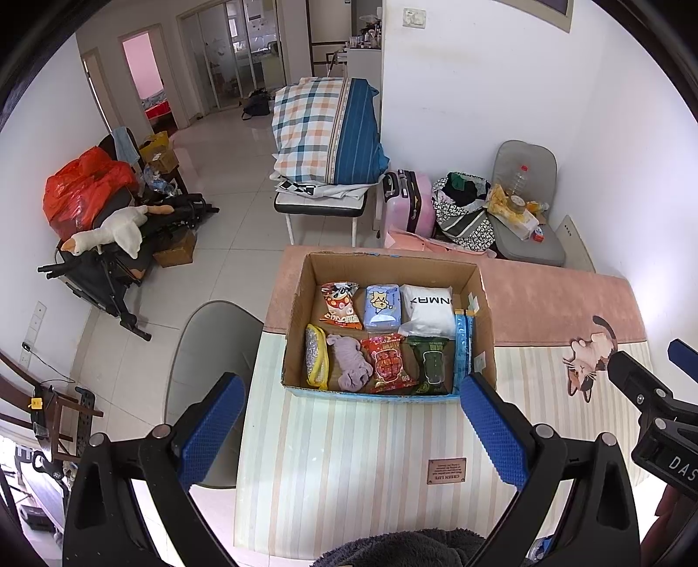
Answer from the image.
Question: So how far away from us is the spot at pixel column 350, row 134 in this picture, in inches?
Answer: The spot at pixel column 350, row 134 has a depth from the camera of 39.5 in.

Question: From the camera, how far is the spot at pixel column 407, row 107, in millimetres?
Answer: The spot at pixel column 407, row 107 sits 926 mm from the camera.

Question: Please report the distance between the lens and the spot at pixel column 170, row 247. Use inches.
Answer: The range from the camera to the spot at pixel column 170, row 247 is 57.4 in.

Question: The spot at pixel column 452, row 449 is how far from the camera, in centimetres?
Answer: The spot at pixel column 452, row 449 lies at roughly 39.8 cm from the camera.

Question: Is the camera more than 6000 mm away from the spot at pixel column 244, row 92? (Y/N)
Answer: N.

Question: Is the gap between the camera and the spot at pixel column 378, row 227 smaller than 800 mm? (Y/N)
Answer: N.

